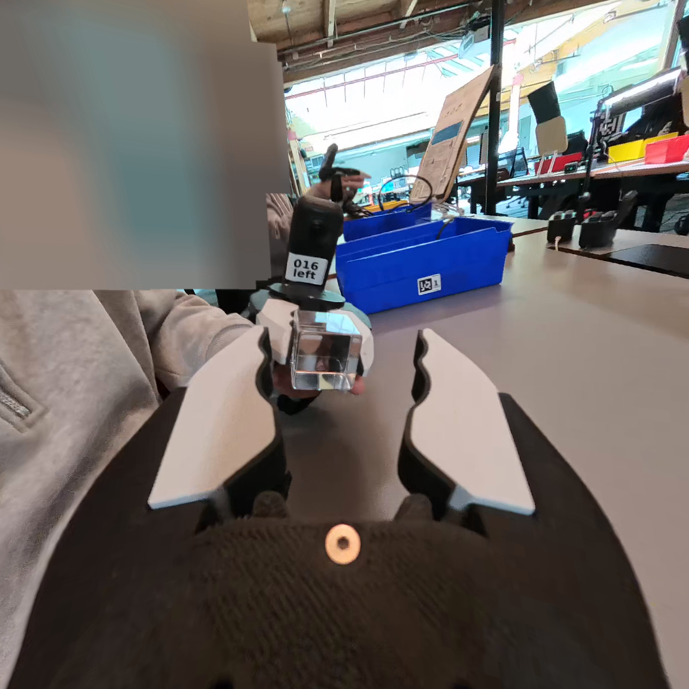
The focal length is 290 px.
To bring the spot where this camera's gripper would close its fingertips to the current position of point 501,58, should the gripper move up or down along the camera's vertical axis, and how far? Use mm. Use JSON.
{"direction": "up", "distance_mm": 1255}

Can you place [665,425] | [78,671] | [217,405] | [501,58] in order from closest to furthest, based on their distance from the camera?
[78,671] < [217,405] < [665,425] < [501,58]

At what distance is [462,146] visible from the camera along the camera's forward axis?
1086mm

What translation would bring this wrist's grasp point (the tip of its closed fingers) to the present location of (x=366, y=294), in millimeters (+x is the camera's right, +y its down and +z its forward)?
(39, -79, 352)

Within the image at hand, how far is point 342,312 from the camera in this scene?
256mm

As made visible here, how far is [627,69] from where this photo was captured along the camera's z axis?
15.310 feet

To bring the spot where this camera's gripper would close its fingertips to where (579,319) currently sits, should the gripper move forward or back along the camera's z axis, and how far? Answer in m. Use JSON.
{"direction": "forward", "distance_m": 0.220}

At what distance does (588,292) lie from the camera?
423 mm

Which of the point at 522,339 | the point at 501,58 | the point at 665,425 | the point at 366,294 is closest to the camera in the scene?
the point at 665,425

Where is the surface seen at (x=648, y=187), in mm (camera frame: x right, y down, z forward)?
(1655, -856, 1573)

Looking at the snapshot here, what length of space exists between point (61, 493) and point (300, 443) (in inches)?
6.76

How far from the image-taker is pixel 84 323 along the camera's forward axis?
0.788ft

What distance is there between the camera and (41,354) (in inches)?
8.24

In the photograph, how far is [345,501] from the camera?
21.4 cm

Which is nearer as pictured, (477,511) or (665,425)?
(477,511)

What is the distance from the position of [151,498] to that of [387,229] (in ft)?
3.189

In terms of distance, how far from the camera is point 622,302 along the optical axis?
1.247 feet

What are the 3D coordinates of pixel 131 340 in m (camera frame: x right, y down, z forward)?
(-0.233, -0.005, 0.316)

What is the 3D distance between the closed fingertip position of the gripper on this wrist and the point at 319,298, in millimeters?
125

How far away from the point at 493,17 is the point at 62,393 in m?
1.955

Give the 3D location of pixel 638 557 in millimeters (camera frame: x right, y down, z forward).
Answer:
(155, 112, 152)

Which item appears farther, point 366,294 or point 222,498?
point 366,294

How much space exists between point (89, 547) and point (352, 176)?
3.851ft

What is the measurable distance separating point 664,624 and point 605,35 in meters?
7.939

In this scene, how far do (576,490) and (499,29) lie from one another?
6.271 feet

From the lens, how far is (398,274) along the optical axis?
19.02 inches

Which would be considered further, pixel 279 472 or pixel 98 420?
pixel 98 420
